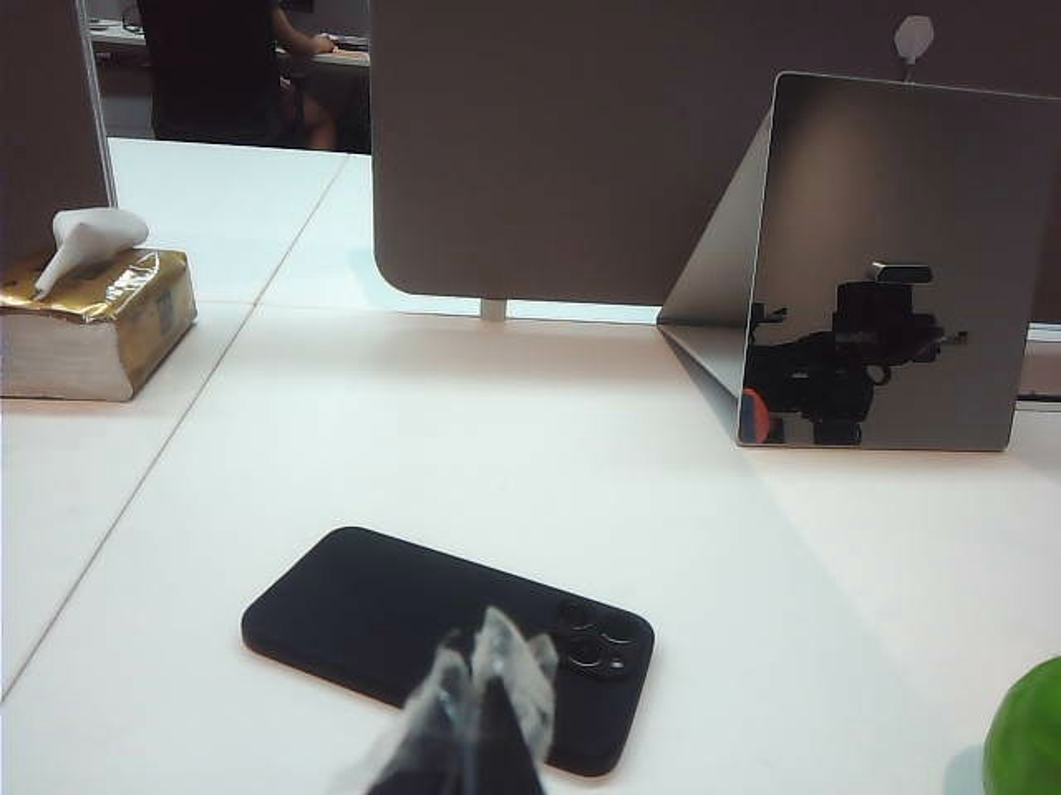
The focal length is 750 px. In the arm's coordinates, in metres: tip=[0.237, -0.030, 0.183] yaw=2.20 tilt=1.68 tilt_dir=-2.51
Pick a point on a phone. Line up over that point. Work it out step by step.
Phone: pixel (358, 613)
Where the gripper would land: below the image
Error right in the image ≈ -0.062 m
Error up in the image ≈ 0.187 m
Image right, in the arm's axes = (cos(yaw), sin(yaw)) = (cos(2.20), sin(2.20)) = (-0.589, 0.808)
Image up, in the arm's axes = (-sin(yaw), cos(yaw)) = (-0.808, -0.589)
Move = error right * image right + error up * image up = -0.062 * (-0.589, 0.808) + 0.187 * (-0.808, -0.589) = (-0.115, -0.160) m
New position = tip + move = (0.237, -0.030) + (-0.115, -0.160) = (0.122, -0.190) m
Length of the move = sqrt((-0.115)^2 + (-0.160)^2) = 0.197 m
Lined up to begin with (within 0.02 m)? 0.197 >= 0.02, so no
